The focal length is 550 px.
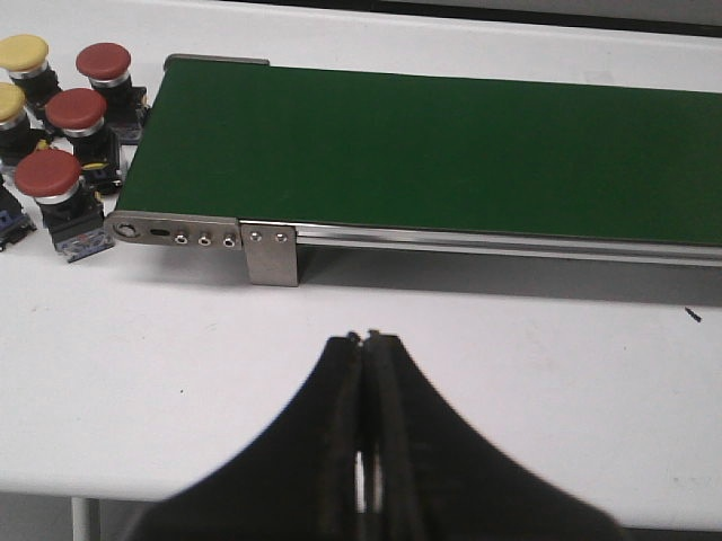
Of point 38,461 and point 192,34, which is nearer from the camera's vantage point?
point 38,461

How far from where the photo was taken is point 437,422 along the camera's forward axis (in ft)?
0.273

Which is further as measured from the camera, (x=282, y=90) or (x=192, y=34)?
(x=192, y=34)

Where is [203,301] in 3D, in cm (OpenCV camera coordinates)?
(-10.9, 3.9, 38.1)

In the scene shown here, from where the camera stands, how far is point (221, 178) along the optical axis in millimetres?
354

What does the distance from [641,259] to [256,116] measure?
273 mm

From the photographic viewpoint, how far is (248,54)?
541mm

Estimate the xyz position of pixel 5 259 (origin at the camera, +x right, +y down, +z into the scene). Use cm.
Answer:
(-25.0, 1.0, 39.1)

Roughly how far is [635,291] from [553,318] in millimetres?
70

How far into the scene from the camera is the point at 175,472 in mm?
316

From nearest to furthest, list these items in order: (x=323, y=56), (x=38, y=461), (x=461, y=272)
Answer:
(x=38, y=461), (x=461, y=272), (x=323, y=56)

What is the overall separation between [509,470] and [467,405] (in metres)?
0.292

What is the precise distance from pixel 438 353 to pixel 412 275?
0.062 metres

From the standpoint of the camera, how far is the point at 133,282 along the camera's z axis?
0.386 m

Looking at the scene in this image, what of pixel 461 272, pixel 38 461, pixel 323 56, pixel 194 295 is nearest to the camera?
pixel 38 461

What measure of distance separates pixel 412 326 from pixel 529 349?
0.080m

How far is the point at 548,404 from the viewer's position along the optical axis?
1.156 feet

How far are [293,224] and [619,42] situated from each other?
0.448 m

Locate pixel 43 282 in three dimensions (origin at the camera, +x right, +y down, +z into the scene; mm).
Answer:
(-218, 25, 382)

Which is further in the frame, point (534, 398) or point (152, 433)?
point (534, 398)

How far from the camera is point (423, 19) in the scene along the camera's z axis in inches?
23.31

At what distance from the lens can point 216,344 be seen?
1.190 ft

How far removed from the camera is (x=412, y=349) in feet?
1.214
